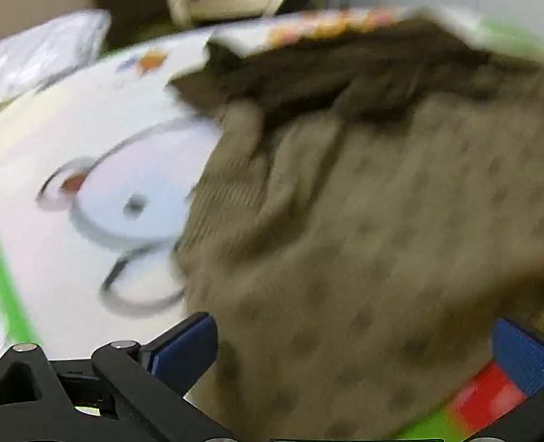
Depth check: which is nearer the camera, the spot at x=285, y=204 or the spot at x=306, y=88? Tell me briefly.
=> The spot at x=285, y=204, it seems.
The spot at x=120, y=264 and the spot at x=204, y=300: distance, in centimetres? No need to be exact. Tell me briefly.
=> 11 cm or so.
Compare the spot at x=521, y=249 with the spot at x=9, y=101: which one is closer to the camera? Tell me briefly.
=> That's the spot at x=521, y=249.
Any idea how far the spot at x=249, y=68 is from the spot at x=306, y=88, in centimetres? No need to be exact. Tell me briefly.
=> I'd say 7 cm.
I need to know which of the spot at x=120, y=264 and the spot at x=249, y=68 is farther from the camera. Tell me briefly.
=> My answer is the spot at x=249, y=68.
depth from camera for the spot at x=204, y=300
Report lengths in centimetres. No need to be exact. Tell me briefly.
=> About 18 cm from the camera.
